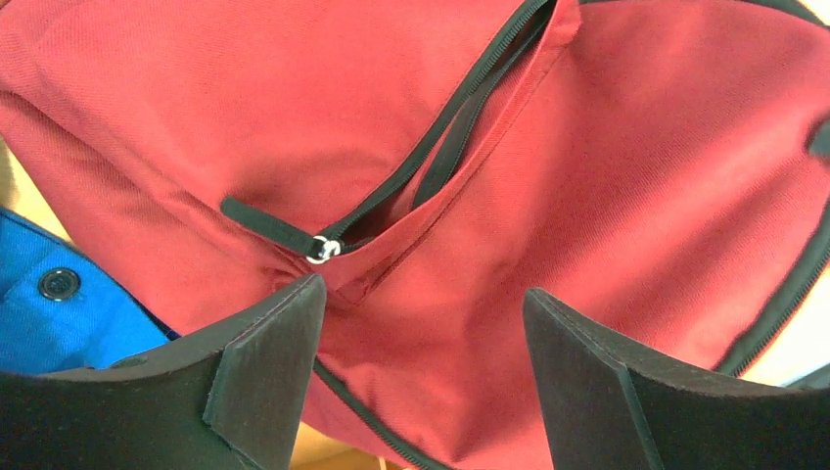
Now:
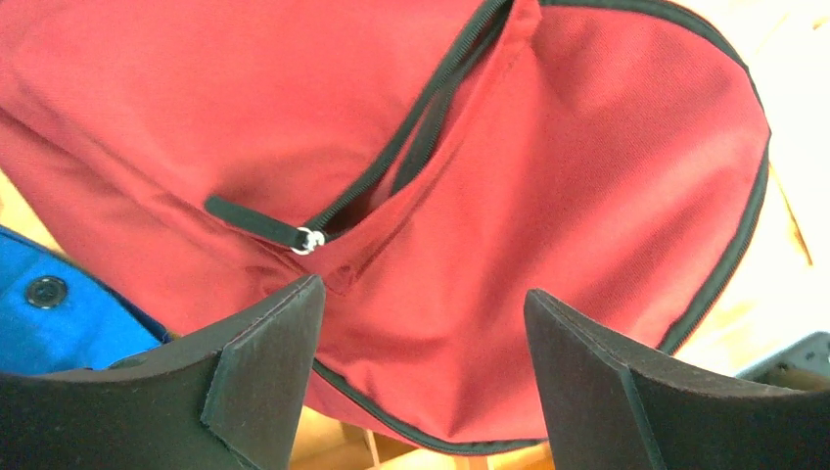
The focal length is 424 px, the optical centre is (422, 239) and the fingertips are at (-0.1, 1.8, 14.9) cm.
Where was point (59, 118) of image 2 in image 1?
[78, 111]
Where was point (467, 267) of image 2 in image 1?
[489, 279]
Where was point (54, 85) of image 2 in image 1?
[74, 78]
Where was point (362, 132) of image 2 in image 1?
[387, 137]
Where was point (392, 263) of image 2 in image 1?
[410, 274]
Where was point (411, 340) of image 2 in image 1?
[423, 351]
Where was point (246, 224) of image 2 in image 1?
[261, 229]
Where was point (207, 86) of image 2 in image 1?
[229, 84]
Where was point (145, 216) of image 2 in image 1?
[160, 213]
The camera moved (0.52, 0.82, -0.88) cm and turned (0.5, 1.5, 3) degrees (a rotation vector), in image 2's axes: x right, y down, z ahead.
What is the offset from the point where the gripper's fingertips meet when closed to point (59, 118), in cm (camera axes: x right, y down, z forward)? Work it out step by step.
Match in image 1: (78, 111)
Lens distortion: small
Corrected for the turn = (78, 111) rotated by (-0.5, -1.5, -3) degrees = (54, 131)
Disparity in y = 131 - 118 = 13 px
Pixels from centre = 131 - 239 = -108 px
Depth = (focal length * move down - pixels from centre * move ahead) / disparity = (424 * 0.82 - (-108) * (-0.88)) / 13 = (347.68 - 95.04) / 13 = 252.64 / 13 = 19.4 cm
Right of the camera ~ -16.9 cm
Down from the camera ~ -5.6 cm
From the fingertips = (right, down, depth) - fingertips = (-16.9, -5.6, 19.4) - (-0.1, 1.8, 14.9) = (-16.8, -7.4, 4.5) cm
Would closing now pinch that exact spot? no
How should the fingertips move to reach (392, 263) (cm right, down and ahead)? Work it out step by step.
Match in image 1: (410, 274)
Lens distortion: small
Corrected for the turn = (410, 274) rotated by (-0.5, -1.5, -3) degrees = (401, 279)
Disparity in y = 279 - 263 = 16 px
Pixels from centre = 279 - 239 = 40 px
Depth = (focal length * move down - pixels from centre * move ahead) / disparity = (424 * 0.82 - 40 * (-0.88)) / 16 = (347.68 - (-35.2)) / 16 = 382.88 / 16 = 23.9 cm
Right of the camera = (x - centre x) * depth / focal length = (392 - 422) * 23.9 / 424 = -1.7 cm
Down from the camera = (y - centre y) * depth / focal length = (263 - 239) * 23.9 / 424 = 1.4 cm
From the fingertips = (right, down, depth) - fingertips = (-1.7, 1.4, 23.9) - (-0.1, 1.8, 14.9) = (-1.6, -0.4, 9.0) cm
Would closing now pinch that exact spot? no
